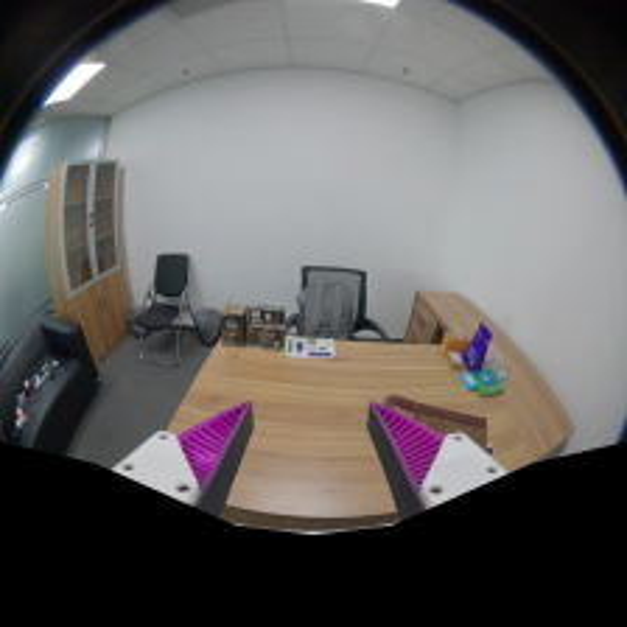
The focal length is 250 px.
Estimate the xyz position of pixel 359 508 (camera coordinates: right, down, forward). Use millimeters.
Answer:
(101, 432, 401)

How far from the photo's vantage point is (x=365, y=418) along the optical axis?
65.8cm

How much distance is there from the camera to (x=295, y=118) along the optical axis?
56.48 inches

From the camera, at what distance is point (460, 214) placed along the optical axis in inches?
66.92

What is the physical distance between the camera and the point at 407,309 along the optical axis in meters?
2.141

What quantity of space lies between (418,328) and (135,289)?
2.601m

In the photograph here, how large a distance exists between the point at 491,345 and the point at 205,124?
99.79 inches

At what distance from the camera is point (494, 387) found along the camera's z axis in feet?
2.383

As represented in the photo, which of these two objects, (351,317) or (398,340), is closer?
(351,317)

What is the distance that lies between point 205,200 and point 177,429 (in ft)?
5.770

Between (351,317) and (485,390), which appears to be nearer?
(485,390)

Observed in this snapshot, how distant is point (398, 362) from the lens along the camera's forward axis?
0.915 metres

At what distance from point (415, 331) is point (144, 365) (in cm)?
225.8

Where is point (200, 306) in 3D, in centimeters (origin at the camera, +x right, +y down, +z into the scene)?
(-104.7, -5.7, 209.0)

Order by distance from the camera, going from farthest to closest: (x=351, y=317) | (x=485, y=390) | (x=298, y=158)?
(x=298, y=158) > (x=351, y=317) > (x=485, y=390)

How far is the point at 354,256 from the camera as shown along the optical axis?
1.937m

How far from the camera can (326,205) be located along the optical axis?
1.761m

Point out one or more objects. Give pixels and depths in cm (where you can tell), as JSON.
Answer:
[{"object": "desk", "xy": [309, 393], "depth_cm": 74.1}, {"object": "office chair", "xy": [362, 286], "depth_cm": 152.1}, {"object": "cabinet", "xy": [93, 247]}]
